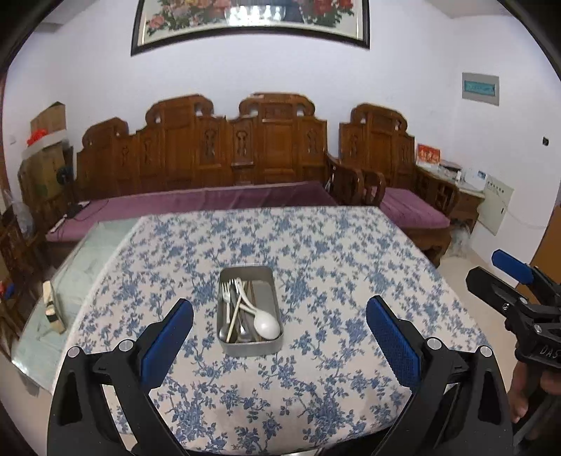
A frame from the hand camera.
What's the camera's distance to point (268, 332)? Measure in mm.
379
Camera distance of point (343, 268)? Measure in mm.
588
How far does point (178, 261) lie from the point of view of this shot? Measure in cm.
58.8
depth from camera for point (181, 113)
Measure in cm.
120.6
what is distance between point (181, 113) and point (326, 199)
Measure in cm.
116.5
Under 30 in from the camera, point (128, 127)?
no
